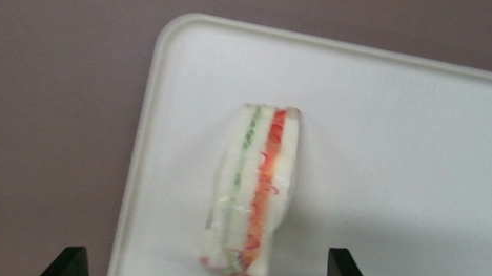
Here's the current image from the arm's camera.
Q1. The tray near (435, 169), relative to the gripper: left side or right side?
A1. Right

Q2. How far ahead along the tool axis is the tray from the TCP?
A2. 16.4 cm

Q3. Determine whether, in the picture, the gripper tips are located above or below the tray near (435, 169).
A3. Below

